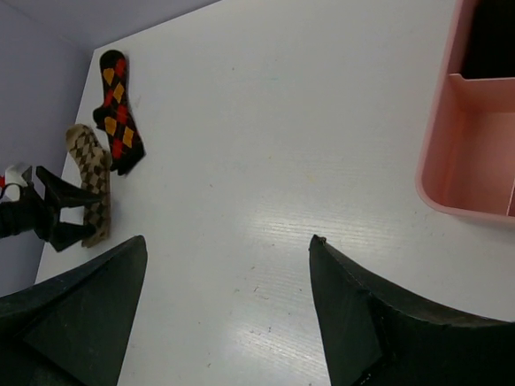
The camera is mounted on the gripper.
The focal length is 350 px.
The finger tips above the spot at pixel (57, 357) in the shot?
Yes.
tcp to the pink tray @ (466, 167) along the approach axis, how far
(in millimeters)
160 mm.
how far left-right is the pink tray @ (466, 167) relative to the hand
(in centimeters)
Right 22.5 cm.
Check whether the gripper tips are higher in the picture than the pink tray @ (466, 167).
No.
